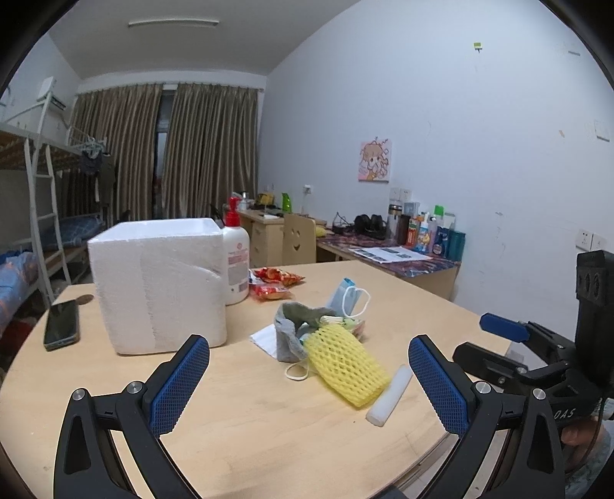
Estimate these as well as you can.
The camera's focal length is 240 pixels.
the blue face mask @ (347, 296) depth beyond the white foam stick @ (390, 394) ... 124 millimeters.
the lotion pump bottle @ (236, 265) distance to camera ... 415 millimeters.
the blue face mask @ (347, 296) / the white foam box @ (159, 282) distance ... 263 millimeters.
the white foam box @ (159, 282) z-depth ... 239 millimeters.
